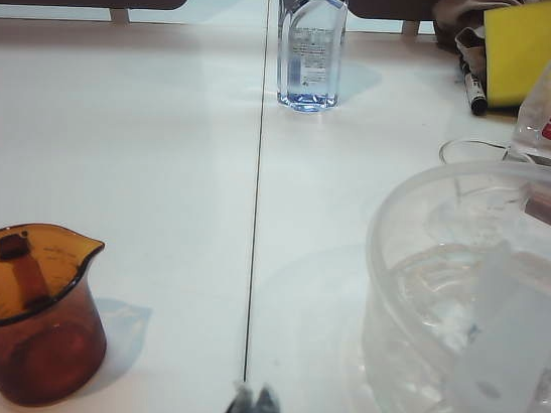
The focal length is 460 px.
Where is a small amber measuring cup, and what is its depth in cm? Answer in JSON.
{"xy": [34, 312], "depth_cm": 17.0}
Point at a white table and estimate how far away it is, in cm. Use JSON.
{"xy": [122, 161], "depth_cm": 36.4}
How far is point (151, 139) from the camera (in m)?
0.39
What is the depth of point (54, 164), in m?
0.36
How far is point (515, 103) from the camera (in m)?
0.45
